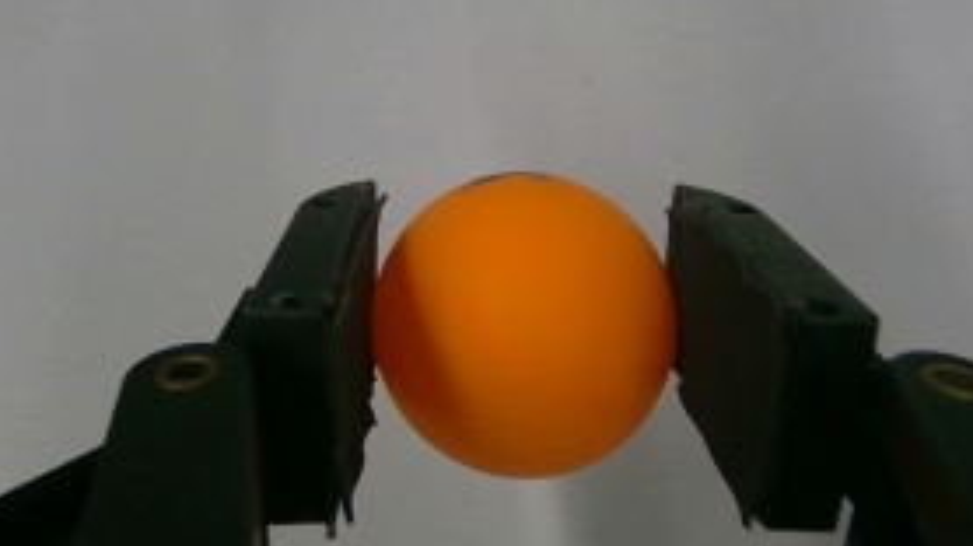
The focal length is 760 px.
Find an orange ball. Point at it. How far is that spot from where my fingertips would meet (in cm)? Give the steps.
Where the fingertips would meet: pixel (507, 229), depth: about 11.2 cm
Orange ball: pixel (523, 316), depth: about 7.3 cm
Ahead = object depth - fingertip depth = 7.3 - 11.2 = -3.9 cm
Right of the fingertips: about -0.2 cm
Down from the fingertips: about 0.6 cm
Total distance = sqrt(ahead^2 + right^2 + down^2) = sqrt((-3.9)^2 + (-0.2)^2 + 0.6^2) = 4.0 cm
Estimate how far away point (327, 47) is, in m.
0.207
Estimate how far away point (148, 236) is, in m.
0.194
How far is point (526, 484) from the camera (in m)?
0.167
